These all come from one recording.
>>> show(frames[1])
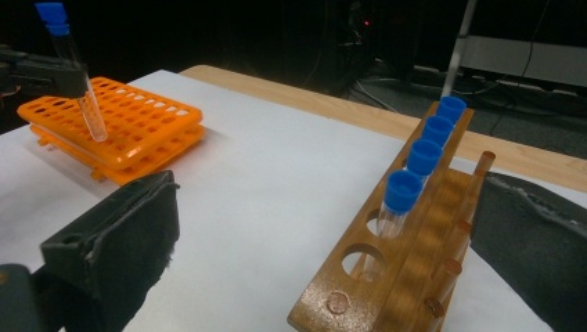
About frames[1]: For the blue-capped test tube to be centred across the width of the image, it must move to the right.
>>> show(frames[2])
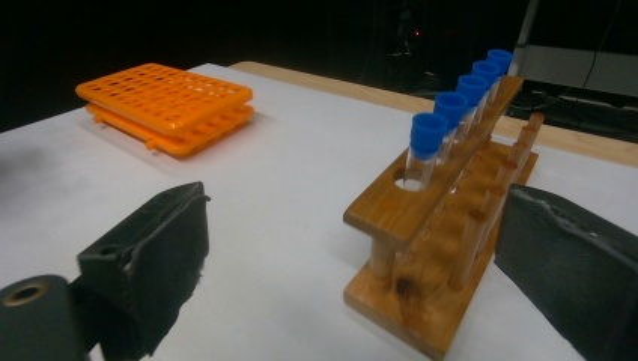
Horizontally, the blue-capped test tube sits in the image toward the right.
